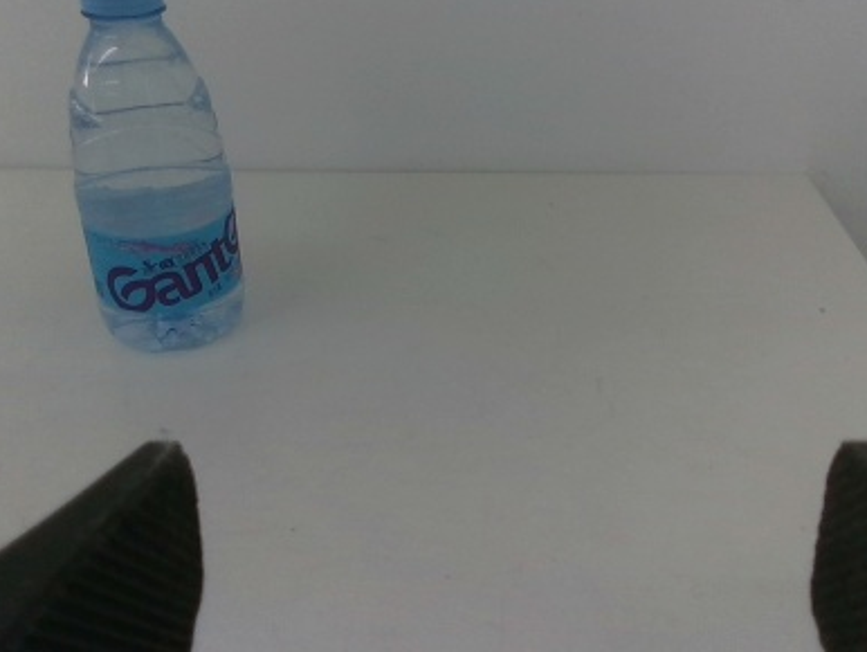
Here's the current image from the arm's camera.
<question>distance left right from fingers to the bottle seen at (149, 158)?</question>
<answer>Approximately 5.3 in left.</answer>
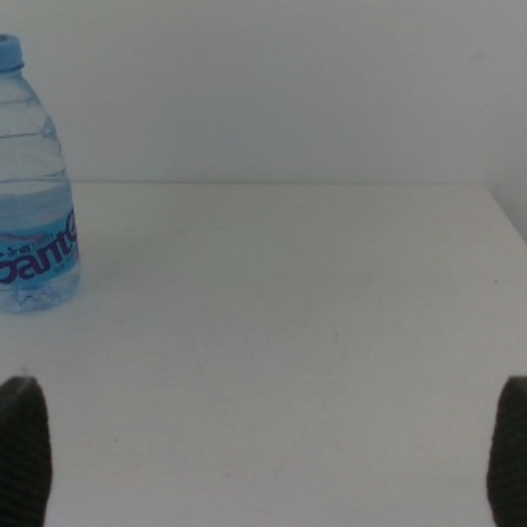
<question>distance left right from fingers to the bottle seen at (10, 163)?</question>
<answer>Approximately 5.3 in left.</answer>
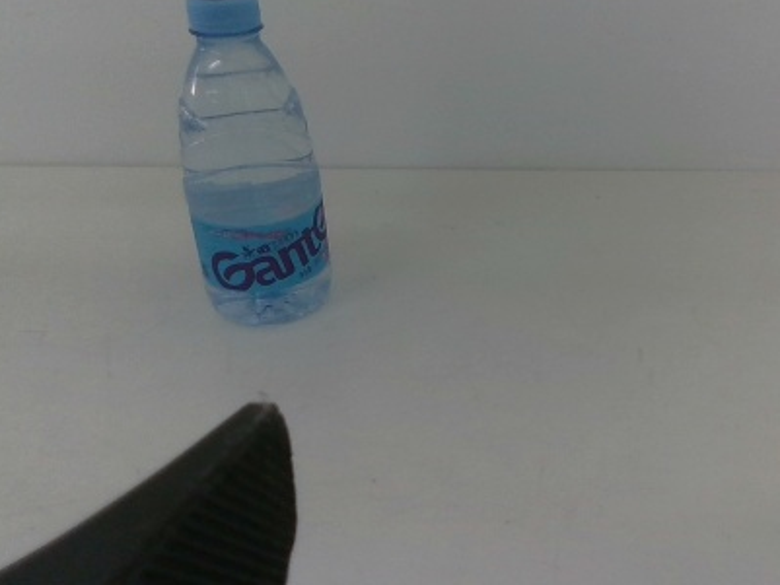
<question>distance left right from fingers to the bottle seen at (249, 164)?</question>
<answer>Approximately 5.3 in left.</answer>
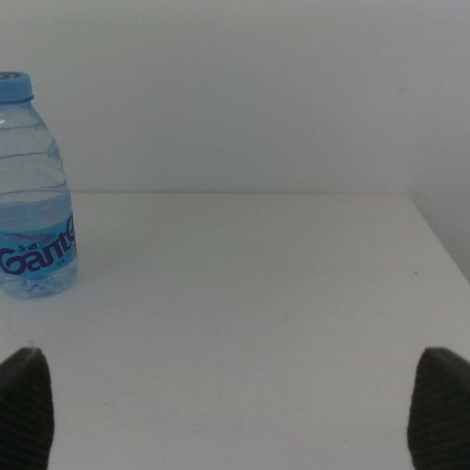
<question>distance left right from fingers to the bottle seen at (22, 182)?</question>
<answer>Approximately 5.2 in left.</answer>
